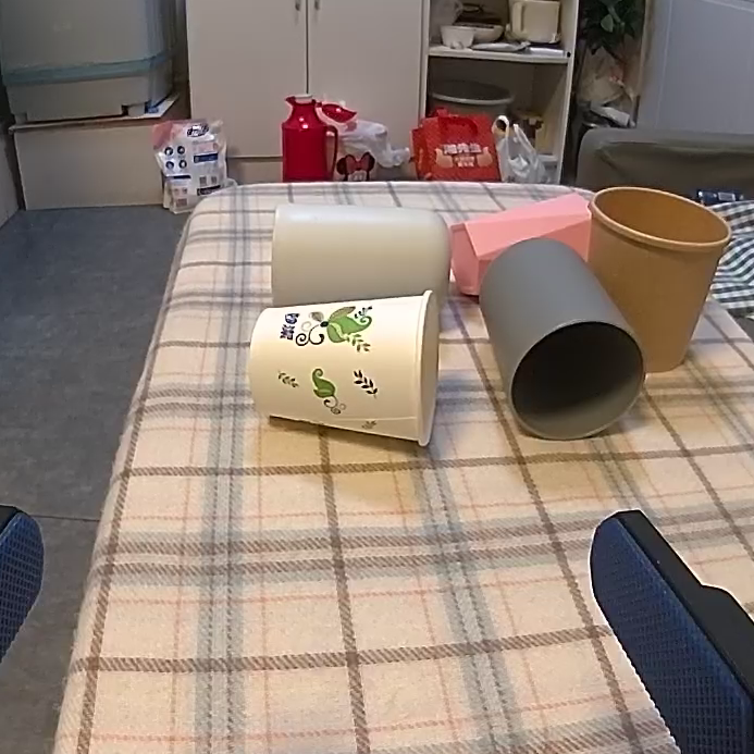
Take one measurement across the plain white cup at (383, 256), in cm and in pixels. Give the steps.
Real span ≈ 10.2 cm
Edge pixels: (271, 255), (449, 257)
Apparent span = √((449 - 271)² + (257 - 255)²) = 178 px
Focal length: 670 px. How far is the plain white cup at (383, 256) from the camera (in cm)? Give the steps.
Distance = focal length · real span / apparent span = 670 · 10.2 / 178 = 38.4 cm
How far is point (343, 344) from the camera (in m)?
0.29
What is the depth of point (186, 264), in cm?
48.1
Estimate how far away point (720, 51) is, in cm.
152.2
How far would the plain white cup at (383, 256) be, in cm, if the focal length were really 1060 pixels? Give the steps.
Distance = focal length · real span / apparent span = 1060 · 10.2 / 178 = 60.7 cm
